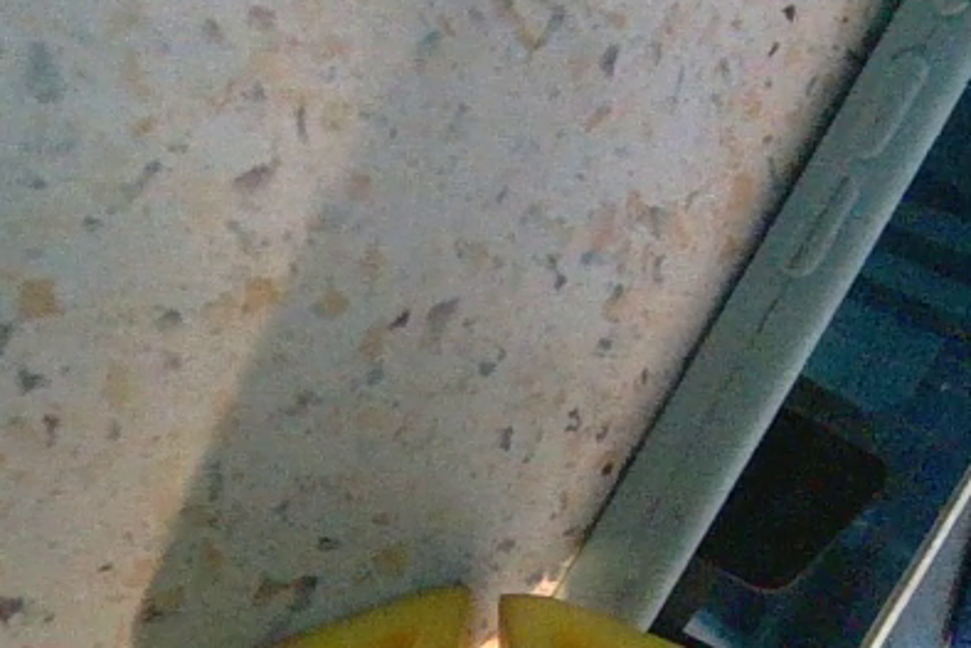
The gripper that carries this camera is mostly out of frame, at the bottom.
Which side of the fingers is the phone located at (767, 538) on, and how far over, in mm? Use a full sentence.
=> With respect to the gripper tips, the lateral displacement of the phone located at (767, 538) is 34mm to the right.
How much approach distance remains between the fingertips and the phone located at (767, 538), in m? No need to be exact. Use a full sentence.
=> Projected onto the approach axis, the distance from the fingertips to the phone located at (767, 538) comes to 0.02m.
